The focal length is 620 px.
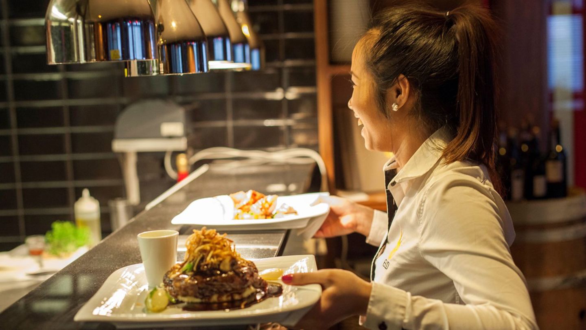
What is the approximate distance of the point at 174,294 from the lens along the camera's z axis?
1022 mm

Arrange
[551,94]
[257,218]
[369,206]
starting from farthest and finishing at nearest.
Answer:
[551,94], [369,206], [257,218]

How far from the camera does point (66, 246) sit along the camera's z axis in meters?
2.45

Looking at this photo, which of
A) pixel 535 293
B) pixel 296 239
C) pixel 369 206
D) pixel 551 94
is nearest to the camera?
pixel 296 239

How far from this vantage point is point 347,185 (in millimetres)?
3529

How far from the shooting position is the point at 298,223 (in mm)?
1703

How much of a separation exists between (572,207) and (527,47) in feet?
3.67

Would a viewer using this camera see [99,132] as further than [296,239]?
Yes

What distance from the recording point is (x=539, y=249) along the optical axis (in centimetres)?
268

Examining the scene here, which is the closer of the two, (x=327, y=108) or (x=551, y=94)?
(x=327, y=108)

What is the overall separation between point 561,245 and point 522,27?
1.34m

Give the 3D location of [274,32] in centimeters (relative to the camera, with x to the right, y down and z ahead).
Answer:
(-10, -76, 356)

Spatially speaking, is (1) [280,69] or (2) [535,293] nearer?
(2) [535,293]

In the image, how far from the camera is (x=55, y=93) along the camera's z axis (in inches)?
145

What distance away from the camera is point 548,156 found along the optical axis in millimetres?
2975

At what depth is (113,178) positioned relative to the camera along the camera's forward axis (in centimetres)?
371

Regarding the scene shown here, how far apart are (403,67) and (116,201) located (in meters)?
2.50

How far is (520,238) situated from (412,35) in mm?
1666

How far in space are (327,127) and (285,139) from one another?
0.26 metres

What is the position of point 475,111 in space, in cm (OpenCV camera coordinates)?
(37, -11, 126)

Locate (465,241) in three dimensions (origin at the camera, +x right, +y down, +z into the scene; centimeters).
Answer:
(29, 13, 106)

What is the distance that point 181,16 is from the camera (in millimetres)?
1455

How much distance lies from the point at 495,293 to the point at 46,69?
3269mm
